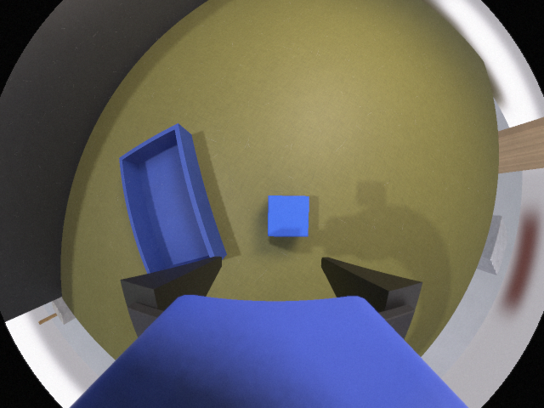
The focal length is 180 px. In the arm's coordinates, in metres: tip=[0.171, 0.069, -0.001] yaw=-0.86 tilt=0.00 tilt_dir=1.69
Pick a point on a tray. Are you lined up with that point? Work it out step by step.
Tray: pixel (168, 202)
Going straight down, the gripper lands at: (271, 241)
Error right in the image: about -0.151 m
Error up in the image: about 0.050 m
Image right, in the arm's axes = (cos(yaw), sin(yaw)) = (cos(-0.86), sin(-0.86)) = (0.652, -0.758)
Image up, in the arm's axes = (-sin(yaw), cos(yaw)) = (0.758, 0.652)
Move = error right * image right + error up * image up = -0.151 * (0.652, -0.758) + 0.050 * (0.758, 0.652) = (-0.061, 0.147) m
Target = tip + move = (0.171, 0.069) + (-0.061, 0.147) = (0.110, 0.216) m
Length of the move = sqrt((-0.061)^2 + 0.147^2) = 0.159 m
Lined up (within 0.02 m)? 0.159 >= 0.02, so no
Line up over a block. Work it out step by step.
Block: pixel (287, 216)
Going straight down, the gripper lands at: (271, 241)
Error right in the image: about 0.016 m
Error up in the image: about 0.037 m
Image right, in the arm's axes = (cos(yaw), sin(yaw)) = (cos(-0.86), sin(-0.86)) = (0.652, -0.758)
Image up, in the arm's axes = (-sin(yaw), cos(yaw)) = (0.758, 0.652)
Move = error right * image right + error up * image up = 0.016 * (0.652, -0.758) + 0.037 * (0.758, 0.652) = (0.038, 0.012) m
Target = tip + move = (0.171, 0.069) + (0.038, 0.012) = (0.209, 0.081) m
Length of the move = sqrt(0.038^2 + 0.012^2) = 0.040 m
Lined up already (within 0.02 m)? 0.040 >= 0.02, so no
